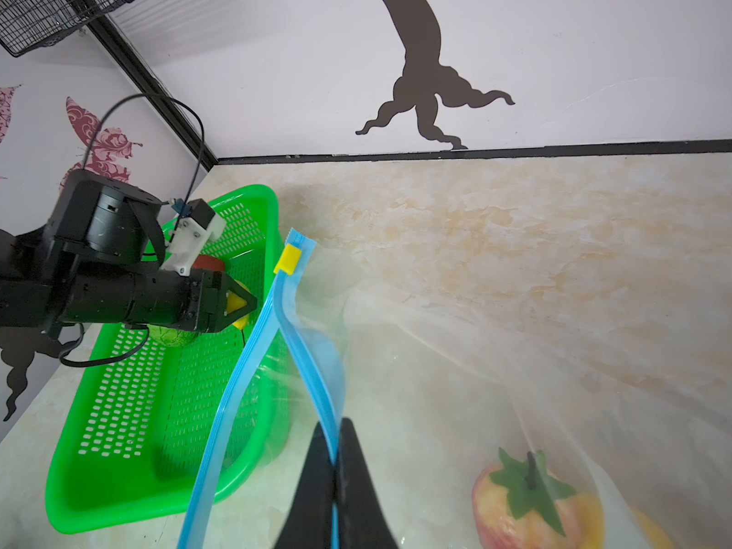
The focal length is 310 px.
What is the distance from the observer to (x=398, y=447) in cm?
30.5

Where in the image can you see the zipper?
(311,362)

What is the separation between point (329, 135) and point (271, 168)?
0.148 metres

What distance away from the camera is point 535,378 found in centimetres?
30.4

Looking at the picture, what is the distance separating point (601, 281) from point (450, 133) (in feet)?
0.968

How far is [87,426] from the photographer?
1.071 ft

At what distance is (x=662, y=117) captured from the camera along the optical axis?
399 millimetres

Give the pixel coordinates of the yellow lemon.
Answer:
(235, 304)

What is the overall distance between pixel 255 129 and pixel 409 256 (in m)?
0.469

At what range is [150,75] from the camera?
61.8cm

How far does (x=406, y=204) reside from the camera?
1.527 feet

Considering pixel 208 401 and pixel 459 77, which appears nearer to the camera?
pixel 208 401

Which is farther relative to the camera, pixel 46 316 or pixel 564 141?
pixel 564 141

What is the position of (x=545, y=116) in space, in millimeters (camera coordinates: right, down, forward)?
(242, -203, 441)

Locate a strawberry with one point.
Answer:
(525, 503)

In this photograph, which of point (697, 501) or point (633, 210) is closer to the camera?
point (697, 501)

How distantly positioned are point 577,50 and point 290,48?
396 mm

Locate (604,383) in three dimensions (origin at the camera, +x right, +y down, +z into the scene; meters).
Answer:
(0.199, 0.085, 0.287)

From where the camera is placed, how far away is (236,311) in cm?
37.6

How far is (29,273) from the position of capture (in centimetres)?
21.1
